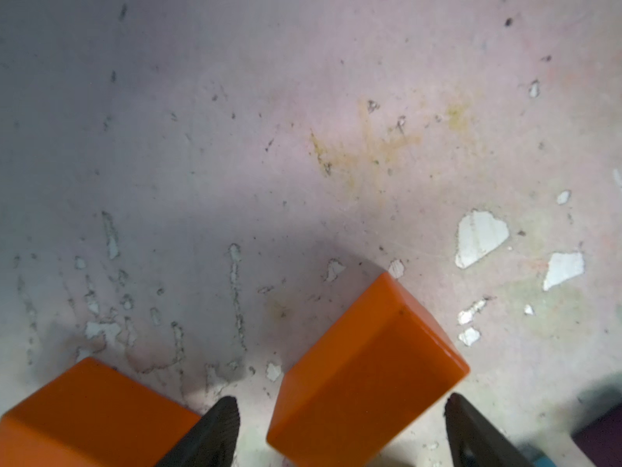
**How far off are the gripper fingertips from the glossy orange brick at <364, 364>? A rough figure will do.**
approx. 1 inch

